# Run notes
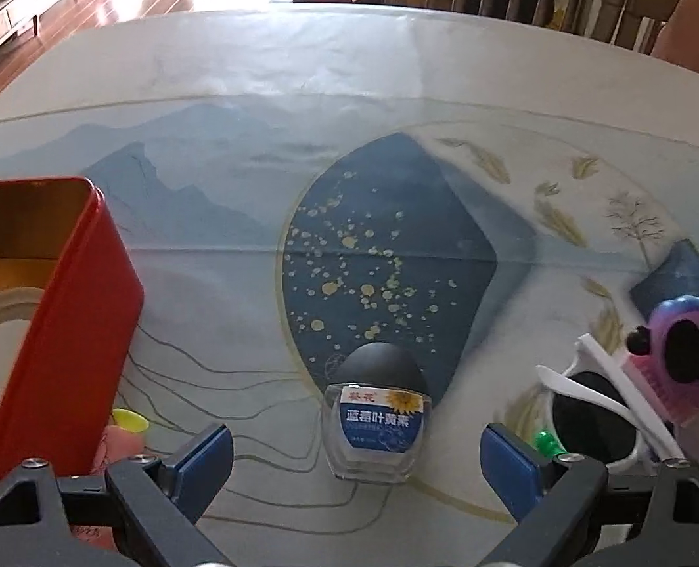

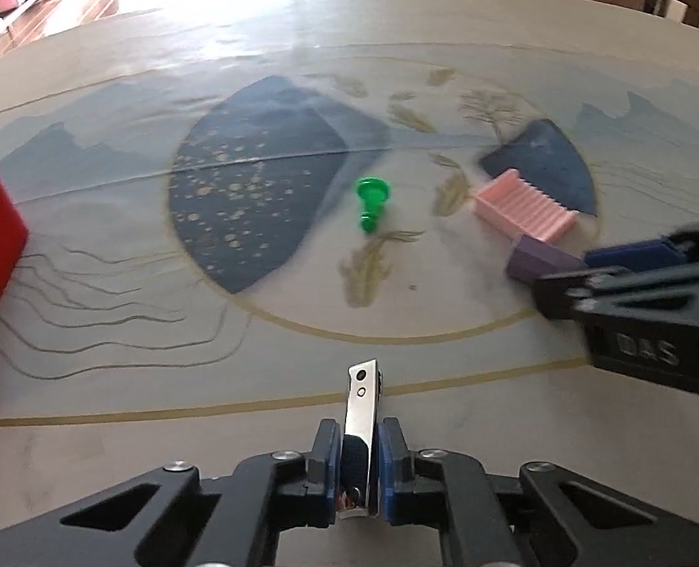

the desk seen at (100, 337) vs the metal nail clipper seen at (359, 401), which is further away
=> The desk.
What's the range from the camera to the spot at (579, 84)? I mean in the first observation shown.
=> 0.365 metres.
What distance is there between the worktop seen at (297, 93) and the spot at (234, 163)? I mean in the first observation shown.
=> 0.084 metres.
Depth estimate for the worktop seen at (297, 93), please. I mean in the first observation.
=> 0.322 metres.
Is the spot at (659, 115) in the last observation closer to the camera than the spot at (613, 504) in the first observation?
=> Nope.
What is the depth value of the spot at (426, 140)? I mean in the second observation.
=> 0.279 metres.
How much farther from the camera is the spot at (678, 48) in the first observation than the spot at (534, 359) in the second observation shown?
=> 0.531 metres.
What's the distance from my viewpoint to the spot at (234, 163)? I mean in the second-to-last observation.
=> 0.274 metres.
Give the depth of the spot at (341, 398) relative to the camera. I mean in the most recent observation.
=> 0.180 metres.
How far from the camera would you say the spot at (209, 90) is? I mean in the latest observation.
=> 0.319 metres.
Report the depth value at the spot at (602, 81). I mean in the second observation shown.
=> 0.345 metres.
